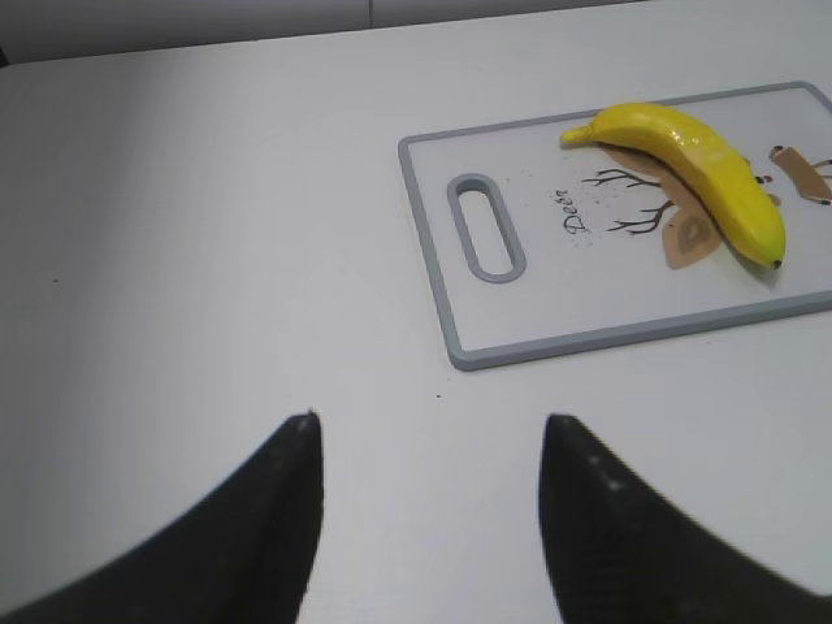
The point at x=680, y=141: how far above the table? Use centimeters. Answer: 3.4
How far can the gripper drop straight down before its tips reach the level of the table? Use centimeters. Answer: 22.0
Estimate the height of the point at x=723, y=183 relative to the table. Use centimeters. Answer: 3.3
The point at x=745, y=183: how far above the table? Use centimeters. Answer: 3.5
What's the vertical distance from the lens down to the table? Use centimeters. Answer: 33.4
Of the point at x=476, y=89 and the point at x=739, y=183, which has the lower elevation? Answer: point at x=476, y=89
